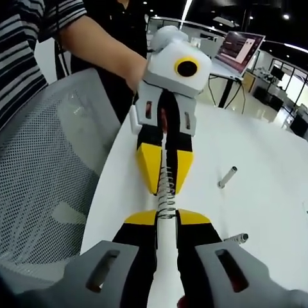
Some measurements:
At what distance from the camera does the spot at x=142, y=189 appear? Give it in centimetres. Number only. 23.5
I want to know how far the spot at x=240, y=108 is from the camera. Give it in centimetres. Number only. 252.7
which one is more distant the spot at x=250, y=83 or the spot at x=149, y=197 spot at x=250, y=83
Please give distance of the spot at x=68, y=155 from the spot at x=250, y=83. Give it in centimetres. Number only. 519.7
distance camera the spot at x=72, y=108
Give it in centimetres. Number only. 21.7
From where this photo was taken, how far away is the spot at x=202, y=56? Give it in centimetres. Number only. 9.9
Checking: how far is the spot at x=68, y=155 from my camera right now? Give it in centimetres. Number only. 21.2
